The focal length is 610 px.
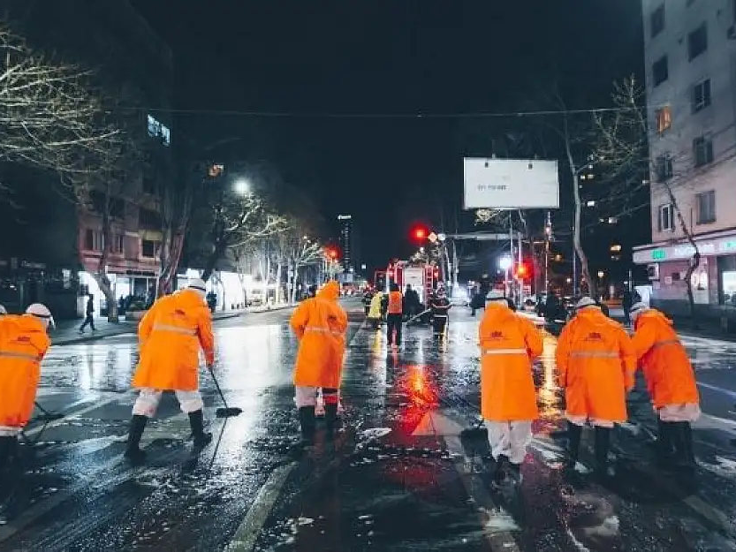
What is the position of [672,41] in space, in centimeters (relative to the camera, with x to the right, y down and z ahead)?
(1600, -1233, 3118)

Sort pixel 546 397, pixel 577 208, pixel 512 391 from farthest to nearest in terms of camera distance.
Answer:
pixel 577 208 > pixel 546 397 > pixel 512 391

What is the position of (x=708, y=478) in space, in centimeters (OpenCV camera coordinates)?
(315, 187, 548)

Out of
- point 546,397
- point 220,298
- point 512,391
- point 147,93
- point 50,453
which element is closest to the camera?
point 512,391

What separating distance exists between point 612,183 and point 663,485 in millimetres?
46054

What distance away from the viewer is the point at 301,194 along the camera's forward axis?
68964 mm

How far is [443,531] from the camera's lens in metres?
4.30

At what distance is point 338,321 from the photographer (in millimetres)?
7418

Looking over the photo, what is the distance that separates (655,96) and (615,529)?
3422 cm

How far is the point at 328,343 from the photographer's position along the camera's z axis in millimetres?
7268

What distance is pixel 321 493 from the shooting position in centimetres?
521

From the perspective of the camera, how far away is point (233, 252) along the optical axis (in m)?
60.3

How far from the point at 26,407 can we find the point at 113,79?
2787cm

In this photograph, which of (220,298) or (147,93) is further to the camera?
(220,298)

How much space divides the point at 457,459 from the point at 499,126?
33711mm

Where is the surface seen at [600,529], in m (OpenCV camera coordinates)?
(1.68, 1.83, 4.31)

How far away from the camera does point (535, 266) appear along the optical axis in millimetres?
40550

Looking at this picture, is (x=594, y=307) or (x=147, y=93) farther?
(x=147, y=93)

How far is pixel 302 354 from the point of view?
7171 millimetres

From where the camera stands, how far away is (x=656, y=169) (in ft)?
104

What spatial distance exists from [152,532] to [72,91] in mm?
22086

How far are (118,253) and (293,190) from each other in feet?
79.1

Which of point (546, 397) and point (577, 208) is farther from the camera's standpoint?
point (577, 208)
